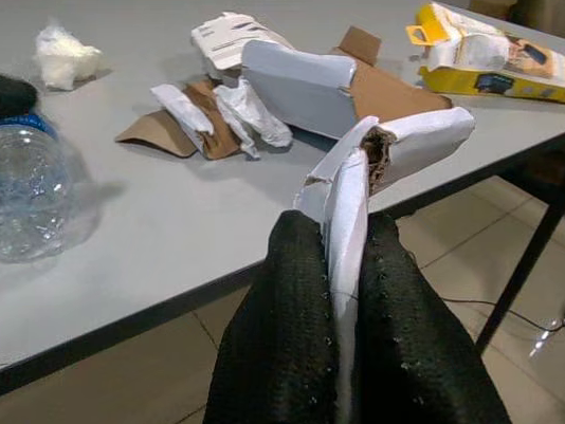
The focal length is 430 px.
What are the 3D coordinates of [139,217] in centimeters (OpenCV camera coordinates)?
(-8.5, 0.3, 26.1)

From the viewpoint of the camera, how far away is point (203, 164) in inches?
12.25

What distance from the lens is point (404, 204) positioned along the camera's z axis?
0.295 metres

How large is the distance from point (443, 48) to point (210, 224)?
0.974ft

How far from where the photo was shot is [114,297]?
21.5 cm

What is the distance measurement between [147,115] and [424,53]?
269 mm

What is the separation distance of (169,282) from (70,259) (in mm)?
56

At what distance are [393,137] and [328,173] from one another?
25 millimetres

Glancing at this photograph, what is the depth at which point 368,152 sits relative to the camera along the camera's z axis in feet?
0.263

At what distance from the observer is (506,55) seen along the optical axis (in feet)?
1.347

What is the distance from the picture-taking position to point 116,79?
0.419 metres

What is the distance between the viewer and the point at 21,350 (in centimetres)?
19.1

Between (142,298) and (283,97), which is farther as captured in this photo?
(283,97)

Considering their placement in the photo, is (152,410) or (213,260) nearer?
(213,260)

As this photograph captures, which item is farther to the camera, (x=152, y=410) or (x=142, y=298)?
(x=152, y=410)

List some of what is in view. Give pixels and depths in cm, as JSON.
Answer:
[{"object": "crumpled tissue", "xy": [64, 55], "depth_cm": 38.5}]

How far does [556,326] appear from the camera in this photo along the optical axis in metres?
1.049

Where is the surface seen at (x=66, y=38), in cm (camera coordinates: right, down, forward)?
(-19.6, -15.7, 39.2)
